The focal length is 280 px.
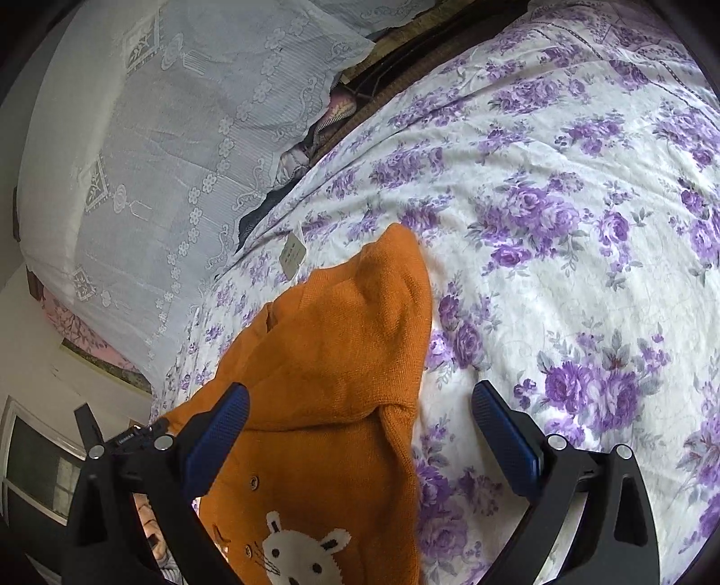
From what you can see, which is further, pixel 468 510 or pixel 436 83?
pixel 436 83

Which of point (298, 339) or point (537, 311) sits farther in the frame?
point (298, 339)

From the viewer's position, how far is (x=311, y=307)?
0.755ft

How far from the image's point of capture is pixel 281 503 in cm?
15.1

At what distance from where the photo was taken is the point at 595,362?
3.03 inches

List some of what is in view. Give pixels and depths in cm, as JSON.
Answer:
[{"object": "bed", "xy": [563, 189], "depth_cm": 11.6}, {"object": "small paper tag", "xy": [293, 254], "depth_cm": 37.2}, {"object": "orange knitted sweater", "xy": [342, 360], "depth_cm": 16.9}]

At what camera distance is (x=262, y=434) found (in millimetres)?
207

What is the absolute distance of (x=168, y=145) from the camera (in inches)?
19.17

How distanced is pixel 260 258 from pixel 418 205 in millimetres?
359

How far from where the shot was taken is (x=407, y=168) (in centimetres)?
24.5

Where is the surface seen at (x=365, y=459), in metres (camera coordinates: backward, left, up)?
(-0.133, -0.002, -0.081)

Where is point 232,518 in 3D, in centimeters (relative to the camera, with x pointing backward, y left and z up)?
(-17.5, 11.6, -18.9)

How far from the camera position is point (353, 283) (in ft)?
0.68

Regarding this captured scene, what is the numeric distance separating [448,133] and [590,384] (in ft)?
0.78

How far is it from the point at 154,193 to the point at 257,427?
0.73 metres

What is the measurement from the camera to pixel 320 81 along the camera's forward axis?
0.41 metres

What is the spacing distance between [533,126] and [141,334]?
4.164ft

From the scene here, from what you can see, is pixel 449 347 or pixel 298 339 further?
pixel 298 339
